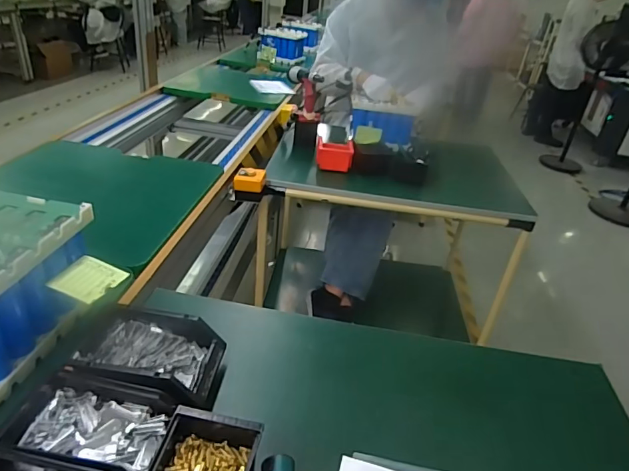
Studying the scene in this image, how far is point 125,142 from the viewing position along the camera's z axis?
1.459 metres

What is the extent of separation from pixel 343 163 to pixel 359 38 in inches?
27.12

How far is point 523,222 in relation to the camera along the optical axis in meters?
1.241

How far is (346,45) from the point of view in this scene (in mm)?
1714

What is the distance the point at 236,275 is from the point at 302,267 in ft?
1.971

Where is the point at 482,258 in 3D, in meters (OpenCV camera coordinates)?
(0.712, 0.096, 1.854)

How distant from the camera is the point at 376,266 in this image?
5.508ft

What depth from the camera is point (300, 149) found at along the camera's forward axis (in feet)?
4.972

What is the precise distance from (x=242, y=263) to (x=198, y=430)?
37.34 inches

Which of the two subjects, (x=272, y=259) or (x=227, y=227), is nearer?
(x=227, y=227)

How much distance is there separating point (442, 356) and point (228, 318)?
35.9cm

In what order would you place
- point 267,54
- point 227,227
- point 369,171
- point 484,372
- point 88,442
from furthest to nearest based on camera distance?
1. point 267,54
2. point 227,227
3. point 369,171
4. point 484,372
5. point 88,442

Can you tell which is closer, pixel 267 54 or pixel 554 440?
pixel 554 440

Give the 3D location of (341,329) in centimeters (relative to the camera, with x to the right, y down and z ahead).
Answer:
(4.9, 16.7, 78.5)

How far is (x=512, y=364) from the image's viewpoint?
2.221 feet

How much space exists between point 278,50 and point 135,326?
2.132 meters

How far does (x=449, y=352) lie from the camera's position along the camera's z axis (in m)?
0.715

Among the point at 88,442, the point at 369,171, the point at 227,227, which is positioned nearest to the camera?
the point at 88,442

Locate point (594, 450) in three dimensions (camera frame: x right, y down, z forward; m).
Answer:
(0.399, 0.305, 0.625)

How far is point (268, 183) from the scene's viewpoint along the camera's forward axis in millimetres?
1229

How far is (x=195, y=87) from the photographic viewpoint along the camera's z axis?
189.4 centimetres

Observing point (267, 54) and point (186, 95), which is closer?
point (186, 95)

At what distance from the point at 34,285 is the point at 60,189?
75.3cm
